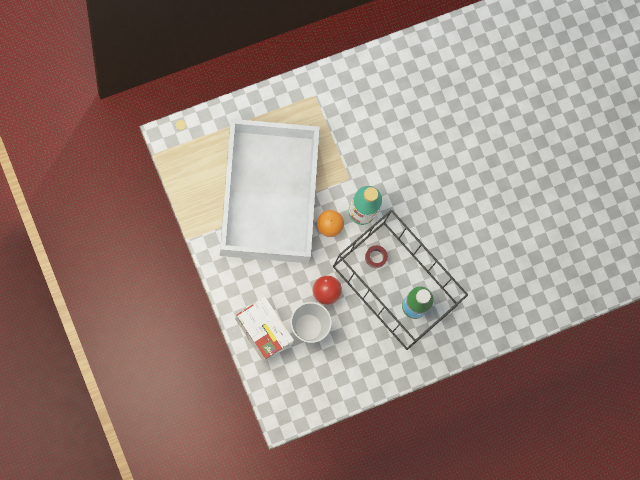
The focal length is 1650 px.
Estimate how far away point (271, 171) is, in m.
3.76
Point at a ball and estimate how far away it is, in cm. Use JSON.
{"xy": [327, 290], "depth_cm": 364.8}
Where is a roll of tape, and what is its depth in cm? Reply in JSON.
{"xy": [381, 251], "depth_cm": 373.0}
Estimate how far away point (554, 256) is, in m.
3.78
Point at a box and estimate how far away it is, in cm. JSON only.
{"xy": [264, 329], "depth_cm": 361.9}
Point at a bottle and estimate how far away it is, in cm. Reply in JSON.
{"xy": [365, 205], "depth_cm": 361.9}
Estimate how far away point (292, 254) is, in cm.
364.8
